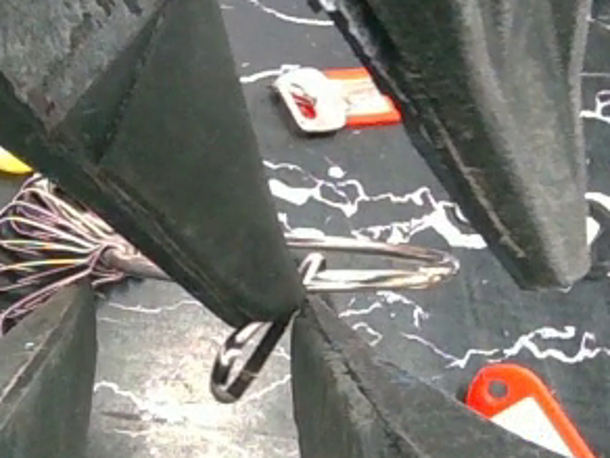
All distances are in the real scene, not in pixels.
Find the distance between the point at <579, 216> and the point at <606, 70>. 260 mm
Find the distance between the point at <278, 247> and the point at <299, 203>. 106 mm
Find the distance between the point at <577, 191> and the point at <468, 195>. 19 mm
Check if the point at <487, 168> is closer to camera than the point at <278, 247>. yes
